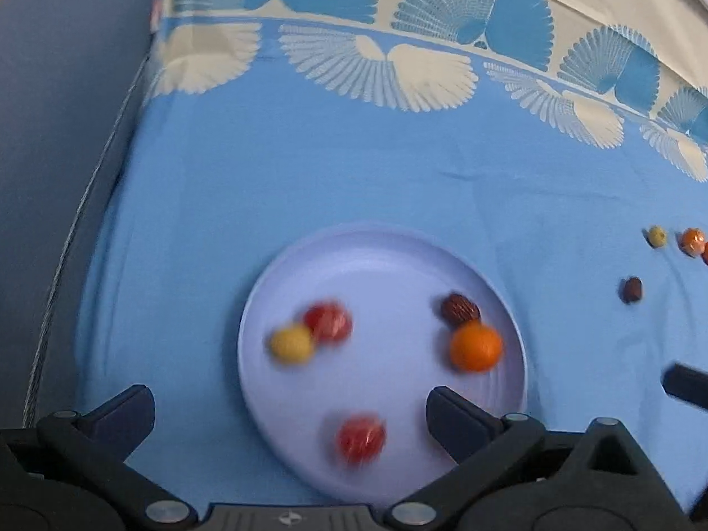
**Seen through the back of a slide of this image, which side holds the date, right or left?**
Left.

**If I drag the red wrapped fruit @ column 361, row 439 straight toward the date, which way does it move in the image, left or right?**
Right.

